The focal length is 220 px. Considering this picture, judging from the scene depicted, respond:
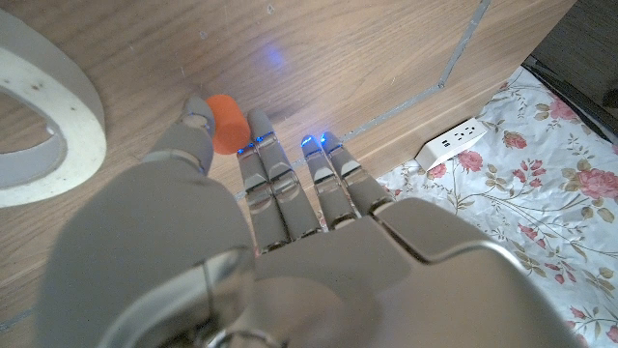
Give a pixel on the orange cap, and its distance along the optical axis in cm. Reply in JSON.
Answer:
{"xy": [229, 123], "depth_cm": 12.6}

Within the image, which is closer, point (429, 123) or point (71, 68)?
point (71, 68)

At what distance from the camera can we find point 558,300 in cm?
37.7

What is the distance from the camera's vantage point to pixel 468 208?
1.619 ft

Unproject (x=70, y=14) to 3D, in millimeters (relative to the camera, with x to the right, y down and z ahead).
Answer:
(-110, -71, 102)

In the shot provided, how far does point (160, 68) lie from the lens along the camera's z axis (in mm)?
136

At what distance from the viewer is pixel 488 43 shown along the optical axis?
28.9 centimetres

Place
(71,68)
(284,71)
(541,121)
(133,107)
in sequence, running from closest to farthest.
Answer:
1. (71,68)
2. (133,107)
3. (284,71)
4. (541,121)

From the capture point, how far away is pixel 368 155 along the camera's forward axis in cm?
40.5

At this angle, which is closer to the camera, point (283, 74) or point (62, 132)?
point (62, 132)

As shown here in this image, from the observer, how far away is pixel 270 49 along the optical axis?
16.0 cm

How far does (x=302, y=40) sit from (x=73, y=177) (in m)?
0.18

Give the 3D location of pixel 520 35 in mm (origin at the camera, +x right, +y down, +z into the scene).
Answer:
(308, -188, 308)

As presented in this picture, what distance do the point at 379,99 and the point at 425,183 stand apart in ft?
1.14

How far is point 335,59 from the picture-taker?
0.634 feet

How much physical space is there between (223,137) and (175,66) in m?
0.06

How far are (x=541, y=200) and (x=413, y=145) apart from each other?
290mm

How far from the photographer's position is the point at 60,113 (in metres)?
0.11
